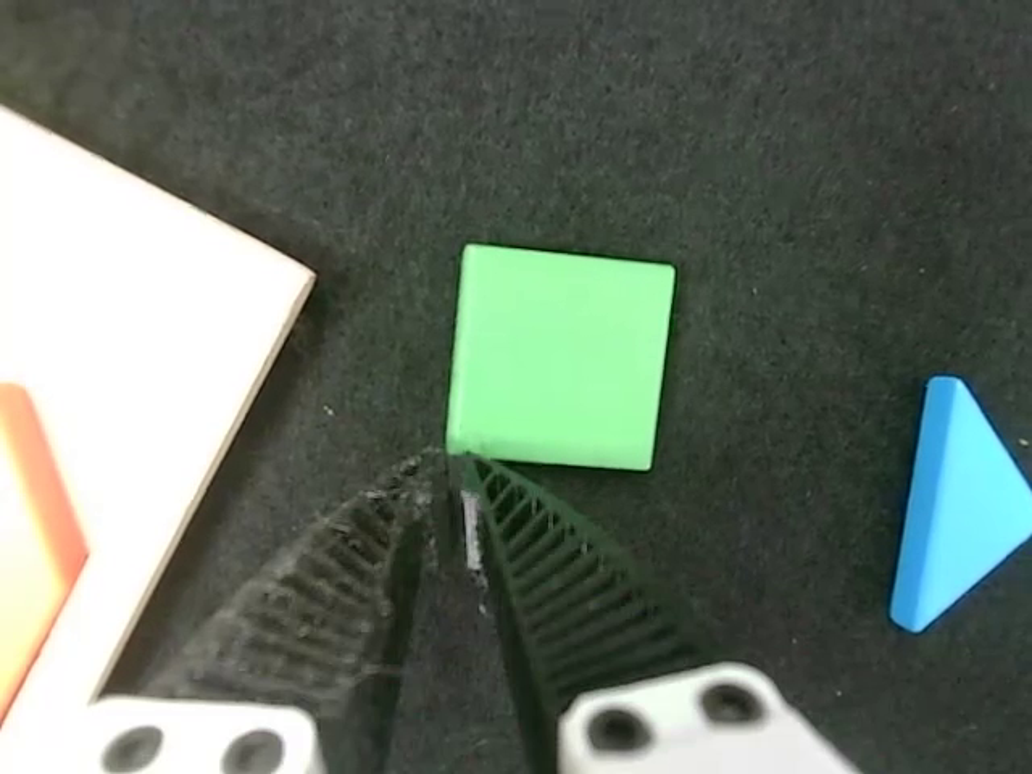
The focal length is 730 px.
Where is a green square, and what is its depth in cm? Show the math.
Position in the image: (563, 357)
Opposite edges: (453, 349), (665, 367)
Size in the image = sqrt((665 - 453)^2 + (367 - 349)^2) = 213 px
True size: about 3.7 cm
Depth = focal length * true size / size in the image = 730 * 3.7 / 213 = 12.7 cm
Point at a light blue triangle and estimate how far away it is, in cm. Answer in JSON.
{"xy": [952, 508], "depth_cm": 13.6}
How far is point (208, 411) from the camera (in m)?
0.126
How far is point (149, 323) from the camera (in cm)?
12.4
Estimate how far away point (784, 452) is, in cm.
14.1
